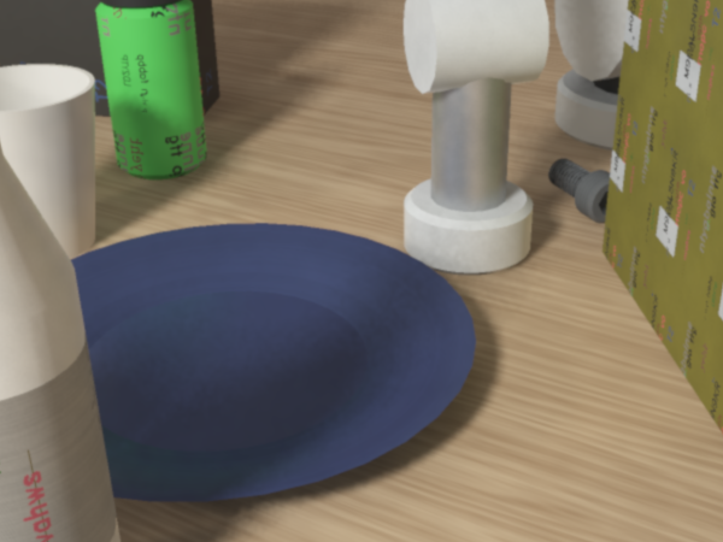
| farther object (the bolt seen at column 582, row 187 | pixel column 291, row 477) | the bolt seen at column 582, row 187 |
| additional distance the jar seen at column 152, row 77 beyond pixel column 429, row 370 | 20.4 cm |
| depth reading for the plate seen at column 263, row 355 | 51.9 cm |
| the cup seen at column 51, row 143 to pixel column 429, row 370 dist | 25.6 cm |
